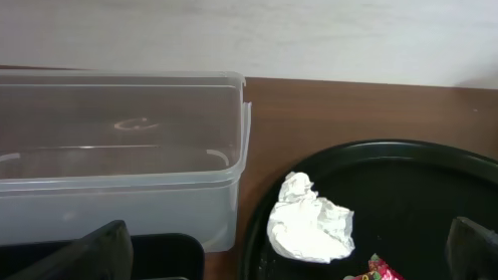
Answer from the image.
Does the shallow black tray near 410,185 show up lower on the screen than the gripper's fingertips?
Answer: no
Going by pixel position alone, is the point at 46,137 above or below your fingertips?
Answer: above
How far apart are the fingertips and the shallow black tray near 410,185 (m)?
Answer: 0.317 metres
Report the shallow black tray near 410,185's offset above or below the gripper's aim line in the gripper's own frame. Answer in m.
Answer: down 0.162 metres
